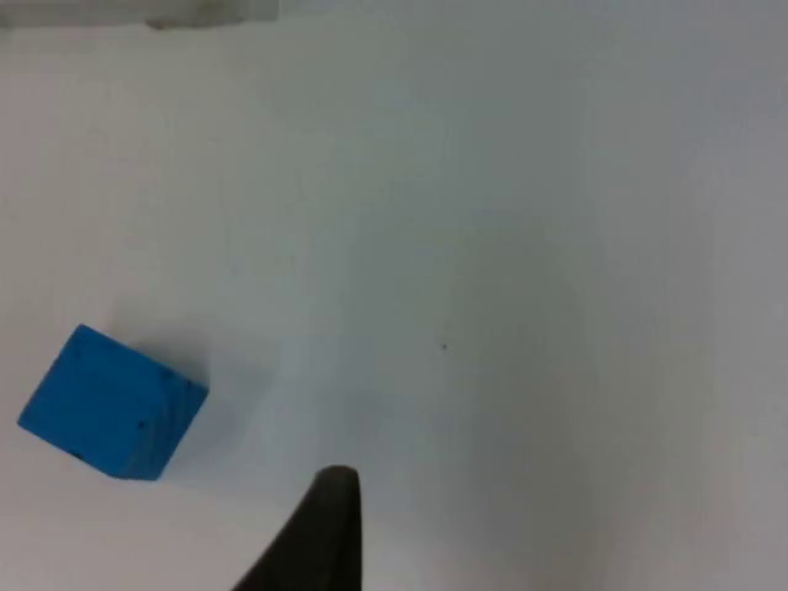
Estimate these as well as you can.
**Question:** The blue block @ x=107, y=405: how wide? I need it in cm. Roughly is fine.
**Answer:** 6cm

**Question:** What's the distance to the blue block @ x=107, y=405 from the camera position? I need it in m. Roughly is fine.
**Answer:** 0.31m

